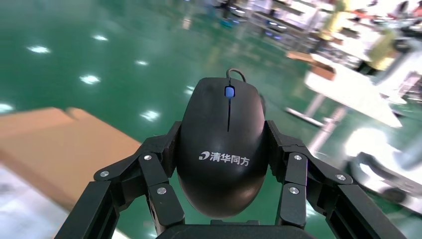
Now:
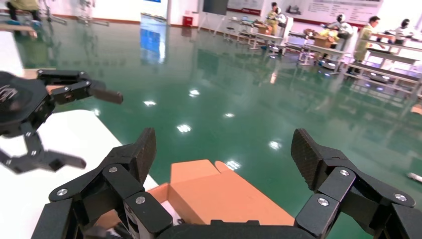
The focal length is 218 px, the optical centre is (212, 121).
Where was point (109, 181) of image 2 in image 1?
on the gripper
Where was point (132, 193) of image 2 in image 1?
on the gripper
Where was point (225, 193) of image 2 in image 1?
[96, 143]
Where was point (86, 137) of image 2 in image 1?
out of view
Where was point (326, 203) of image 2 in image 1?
on the gripper
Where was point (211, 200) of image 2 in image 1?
[77, 153]
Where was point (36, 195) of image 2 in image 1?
out of view
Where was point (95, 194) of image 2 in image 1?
on the gripper
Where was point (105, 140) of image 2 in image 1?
out of view
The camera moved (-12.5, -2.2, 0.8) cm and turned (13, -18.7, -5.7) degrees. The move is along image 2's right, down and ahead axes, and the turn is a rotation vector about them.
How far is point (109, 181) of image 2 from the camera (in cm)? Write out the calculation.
In image 1: it moves with the camera, so can't triangulate
Depth by eye ≈ 9.1 cm
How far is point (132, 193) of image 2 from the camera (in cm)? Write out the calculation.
In image 1: it moves with the camera, so can't triangulate
Depth by eye ≈ 8.4 cm
